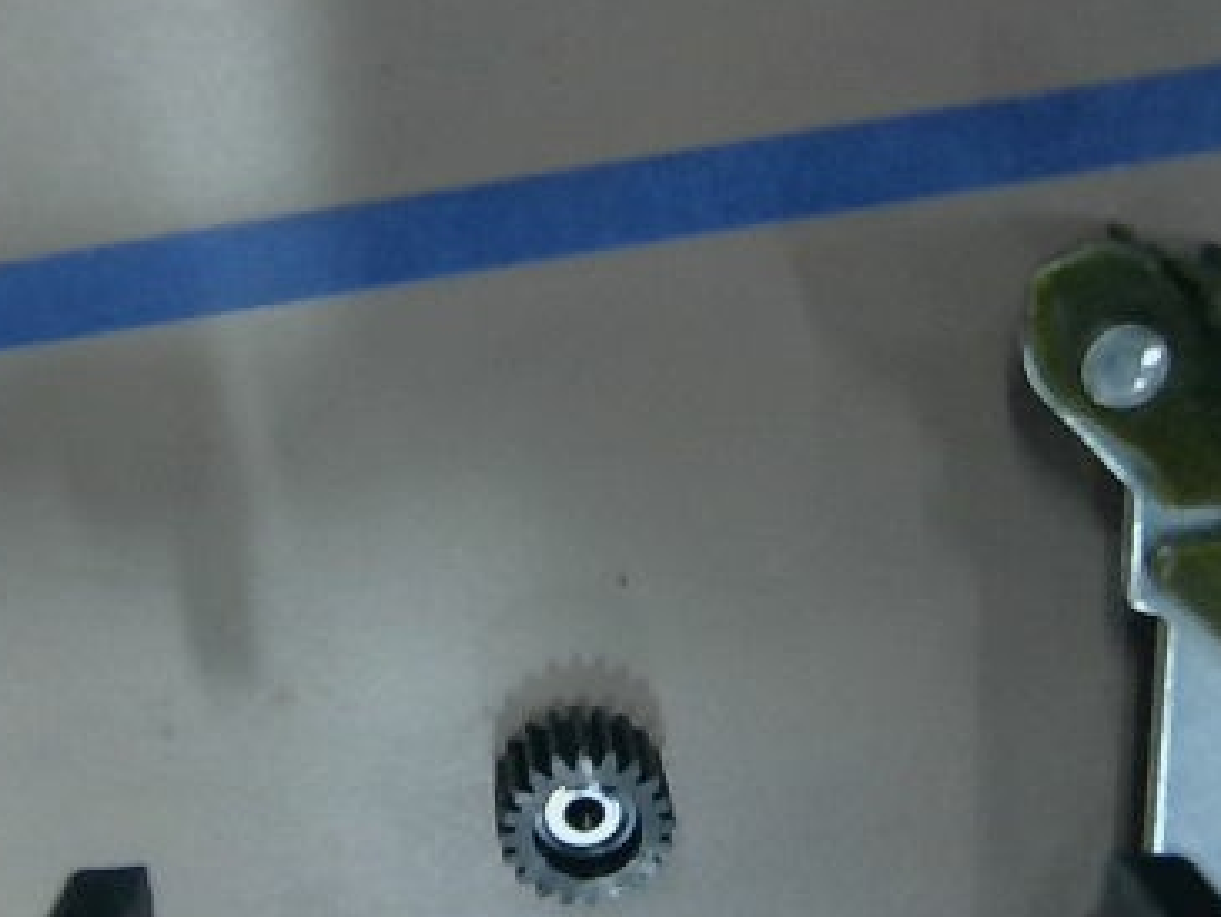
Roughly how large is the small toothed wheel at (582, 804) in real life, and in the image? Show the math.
Real size ≈ 2.3 cm
Endpoints: (564, 712), (602, 899)
Apparent size = sqrt((602 - 564)^2 + (899 - 712)^2) = 191 px
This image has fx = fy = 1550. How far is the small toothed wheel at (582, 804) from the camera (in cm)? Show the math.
Depth = focal length * real size / apparent size = 1550 * 2.3 / 191 = 18.7 cm
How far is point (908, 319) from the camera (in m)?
0.18
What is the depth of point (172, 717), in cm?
19.2
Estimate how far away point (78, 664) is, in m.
0.19
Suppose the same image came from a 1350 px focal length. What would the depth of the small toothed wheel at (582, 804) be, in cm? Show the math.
Depth = focal length * real size / apparent size = 1350 * 2.3 / 191 = 16.3 cm
